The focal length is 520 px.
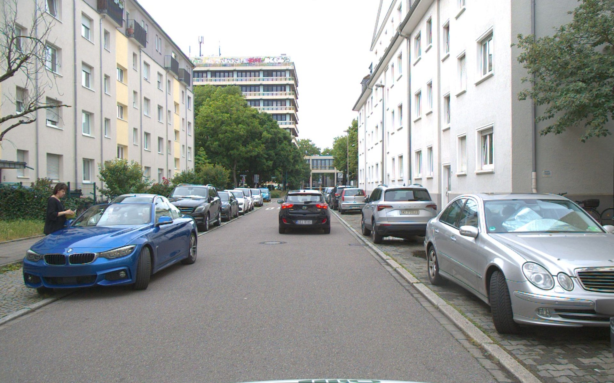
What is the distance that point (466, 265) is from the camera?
676cm

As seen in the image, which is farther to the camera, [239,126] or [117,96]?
[239,126]

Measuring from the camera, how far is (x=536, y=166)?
1552 centimetres

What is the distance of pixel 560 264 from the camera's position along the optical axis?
5.05 metres

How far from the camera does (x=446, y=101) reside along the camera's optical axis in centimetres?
2386

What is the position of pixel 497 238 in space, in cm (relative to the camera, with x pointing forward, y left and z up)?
(604, -217, -56)

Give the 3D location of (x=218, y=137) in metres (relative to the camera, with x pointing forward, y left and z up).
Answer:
(73.10, 13.18, 6.87)

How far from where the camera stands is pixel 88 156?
31.1m

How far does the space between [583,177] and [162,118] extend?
39392 mm

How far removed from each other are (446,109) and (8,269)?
1906 cm

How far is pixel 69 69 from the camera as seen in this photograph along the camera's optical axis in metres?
28.7

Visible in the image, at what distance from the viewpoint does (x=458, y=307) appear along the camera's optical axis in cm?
654

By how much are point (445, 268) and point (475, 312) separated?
1.62 meters

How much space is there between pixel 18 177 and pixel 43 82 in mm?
5175

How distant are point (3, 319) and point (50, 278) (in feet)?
2.58

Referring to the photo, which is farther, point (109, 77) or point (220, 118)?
point (220, 118)

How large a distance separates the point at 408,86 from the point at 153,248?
24405mm

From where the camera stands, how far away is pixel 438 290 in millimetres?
7851

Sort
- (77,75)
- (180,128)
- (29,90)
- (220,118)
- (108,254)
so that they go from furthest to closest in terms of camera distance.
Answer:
(220,118) → (180,128) → (77,75) → (29,90) → (108,254)

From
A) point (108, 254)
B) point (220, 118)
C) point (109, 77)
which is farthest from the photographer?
point (220, 118)

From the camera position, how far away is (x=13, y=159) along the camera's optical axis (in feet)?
75.9

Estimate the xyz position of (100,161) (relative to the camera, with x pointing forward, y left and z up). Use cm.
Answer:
(3303, 1350, 168)

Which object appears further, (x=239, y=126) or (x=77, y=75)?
(x=239, y=126)
